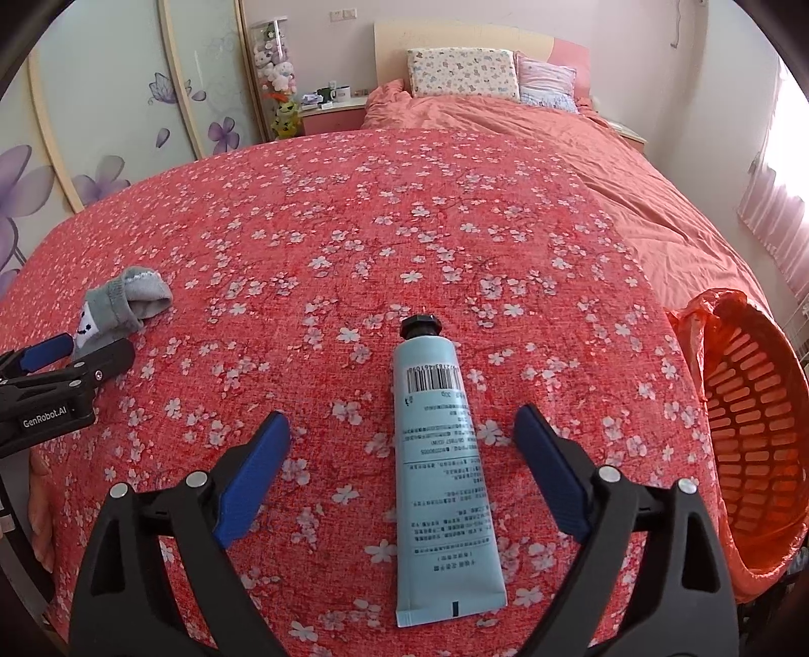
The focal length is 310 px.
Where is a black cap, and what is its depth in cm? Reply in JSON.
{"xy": [419, 325], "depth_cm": 11.9}
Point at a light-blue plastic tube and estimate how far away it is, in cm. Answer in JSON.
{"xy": [450, 575], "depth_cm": 6.6}
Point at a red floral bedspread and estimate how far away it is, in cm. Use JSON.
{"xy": [296, 254], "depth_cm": 17.4}
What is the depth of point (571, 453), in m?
0.075
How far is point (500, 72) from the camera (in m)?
1.279
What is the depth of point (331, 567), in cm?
8.0
